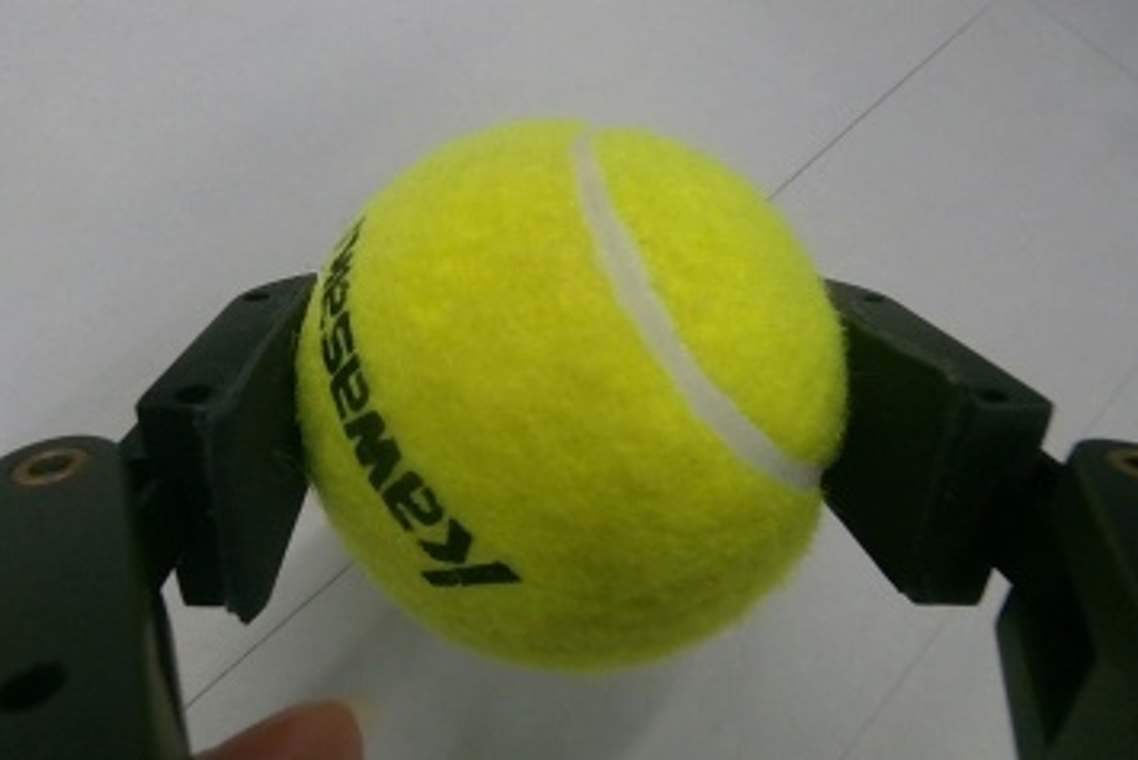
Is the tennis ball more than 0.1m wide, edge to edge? no
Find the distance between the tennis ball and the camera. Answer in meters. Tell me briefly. I'd estimate 0.069m.
